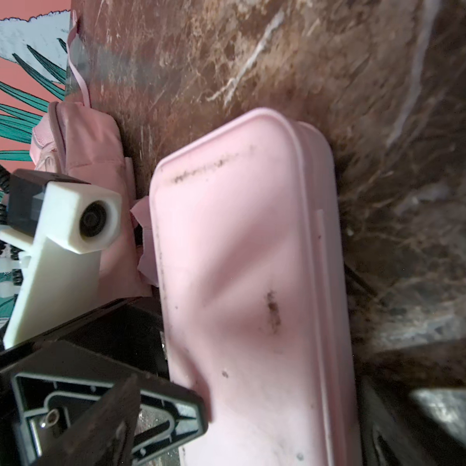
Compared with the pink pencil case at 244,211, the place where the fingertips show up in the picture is lower.
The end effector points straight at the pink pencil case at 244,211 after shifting 0.1 centimetres to the right and 5.7 centimetres up.
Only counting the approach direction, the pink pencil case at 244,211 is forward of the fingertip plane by 2.0 centimetres.
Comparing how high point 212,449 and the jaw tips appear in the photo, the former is lower.
